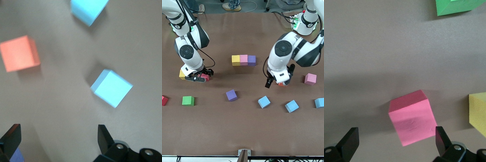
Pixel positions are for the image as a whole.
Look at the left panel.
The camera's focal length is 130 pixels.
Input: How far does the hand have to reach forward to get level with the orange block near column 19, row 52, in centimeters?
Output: 11.9
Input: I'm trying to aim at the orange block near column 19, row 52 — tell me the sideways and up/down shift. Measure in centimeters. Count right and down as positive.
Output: -9.1, -11.4
